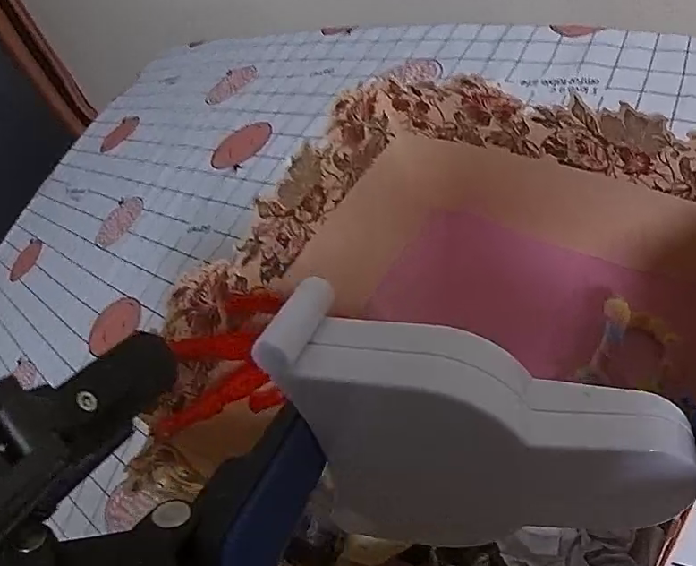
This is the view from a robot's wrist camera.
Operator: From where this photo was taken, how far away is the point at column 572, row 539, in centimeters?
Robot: 16.9 cm
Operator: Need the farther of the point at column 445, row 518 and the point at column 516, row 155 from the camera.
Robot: the point at column 516, row 155
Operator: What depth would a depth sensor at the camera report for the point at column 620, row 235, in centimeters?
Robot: 26.7 cm
